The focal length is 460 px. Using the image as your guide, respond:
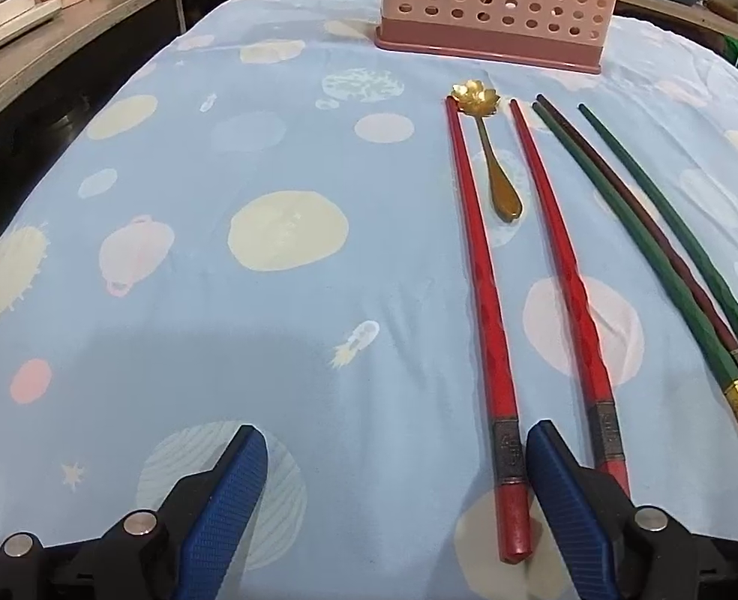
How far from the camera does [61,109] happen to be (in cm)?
46.8

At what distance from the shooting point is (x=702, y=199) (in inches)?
7.78

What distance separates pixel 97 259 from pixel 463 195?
157mm

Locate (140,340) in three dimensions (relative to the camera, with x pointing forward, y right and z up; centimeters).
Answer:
(14.3, -7.8, -1.4)

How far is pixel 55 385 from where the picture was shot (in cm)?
13.1

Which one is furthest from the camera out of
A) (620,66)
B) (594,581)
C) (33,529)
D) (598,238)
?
(620,66)

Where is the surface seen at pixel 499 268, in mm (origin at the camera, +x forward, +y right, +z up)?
(164, 47, 11)

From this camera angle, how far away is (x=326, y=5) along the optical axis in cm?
39.4

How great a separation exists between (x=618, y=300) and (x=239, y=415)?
5.37 inches

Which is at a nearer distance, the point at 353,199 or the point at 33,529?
the point at 33,529

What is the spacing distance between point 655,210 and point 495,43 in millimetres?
189

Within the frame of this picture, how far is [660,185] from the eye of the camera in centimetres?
20.2

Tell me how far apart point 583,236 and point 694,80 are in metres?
0.337

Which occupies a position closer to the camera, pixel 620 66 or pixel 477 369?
pixel 477 369

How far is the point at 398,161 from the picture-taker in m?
0.206

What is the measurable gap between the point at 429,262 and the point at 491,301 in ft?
0.091

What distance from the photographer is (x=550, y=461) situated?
0.096 meters

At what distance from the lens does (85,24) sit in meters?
0.327

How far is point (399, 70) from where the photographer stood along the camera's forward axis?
277mm

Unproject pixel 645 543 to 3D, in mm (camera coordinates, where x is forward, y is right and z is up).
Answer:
(62, 48, -43)

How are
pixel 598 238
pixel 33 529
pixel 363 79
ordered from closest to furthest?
pixel 33 529
pixel 598 238
pixel 363 79

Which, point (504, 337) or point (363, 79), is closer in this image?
point (504, 337)

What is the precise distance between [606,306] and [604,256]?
28mm
